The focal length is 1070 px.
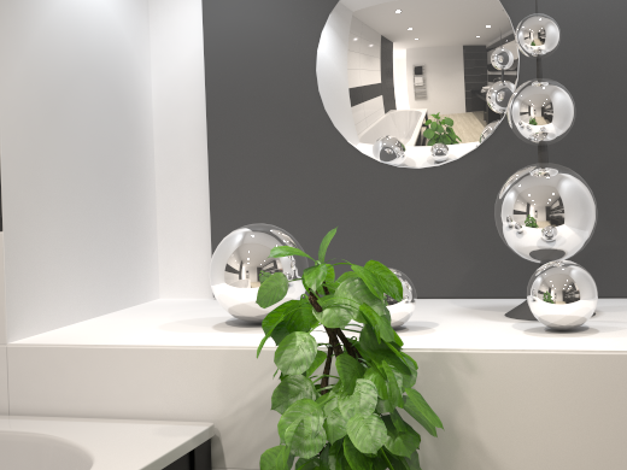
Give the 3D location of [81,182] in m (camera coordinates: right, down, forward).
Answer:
(-0.65, -0.15, 3.03)

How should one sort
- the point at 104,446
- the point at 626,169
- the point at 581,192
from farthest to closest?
the point at 626,169 > the point at 581,192 > the point at 104,446

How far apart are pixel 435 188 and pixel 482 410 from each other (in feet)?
3.20

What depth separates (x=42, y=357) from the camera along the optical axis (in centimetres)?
266

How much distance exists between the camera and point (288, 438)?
80.7 inches

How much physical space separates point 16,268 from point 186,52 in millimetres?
1007

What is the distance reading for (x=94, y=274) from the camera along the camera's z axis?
3.10 metres

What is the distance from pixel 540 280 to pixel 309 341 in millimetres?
670

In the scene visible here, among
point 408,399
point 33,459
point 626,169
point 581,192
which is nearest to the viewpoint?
point 408,399

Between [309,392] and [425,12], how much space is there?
1.39 meters

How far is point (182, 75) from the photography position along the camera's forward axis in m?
3.41

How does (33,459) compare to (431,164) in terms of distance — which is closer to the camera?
(33,459)

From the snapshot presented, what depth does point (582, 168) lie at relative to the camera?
302 cm

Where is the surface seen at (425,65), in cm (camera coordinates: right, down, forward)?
(33, -49, 308)

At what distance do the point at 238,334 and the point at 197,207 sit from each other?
84 cm

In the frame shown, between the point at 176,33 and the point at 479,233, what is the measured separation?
116cm

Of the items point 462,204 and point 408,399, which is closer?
point 408,399

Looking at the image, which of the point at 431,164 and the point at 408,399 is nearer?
the point at 408,399

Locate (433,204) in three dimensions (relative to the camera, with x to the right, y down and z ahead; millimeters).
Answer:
(356, -92, 3163)

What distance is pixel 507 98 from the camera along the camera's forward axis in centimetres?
306

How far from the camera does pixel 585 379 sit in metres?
2.26

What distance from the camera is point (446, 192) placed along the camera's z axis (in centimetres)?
315

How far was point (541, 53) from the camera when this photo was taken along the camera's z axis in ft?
8.87
